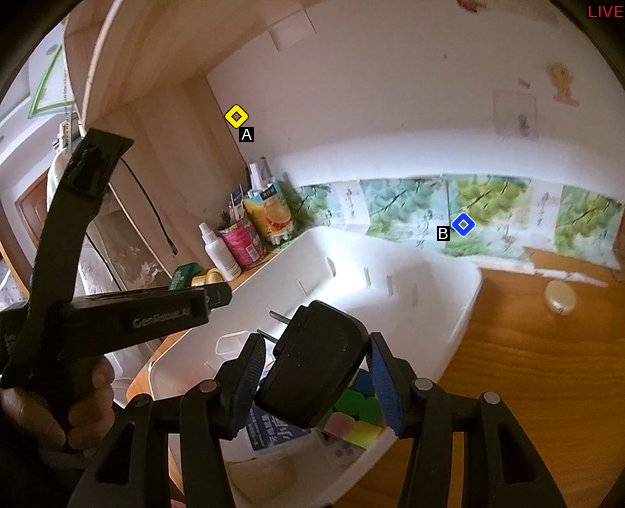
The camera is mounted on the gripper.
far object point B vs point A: point A
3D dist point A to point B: 510 millimeters
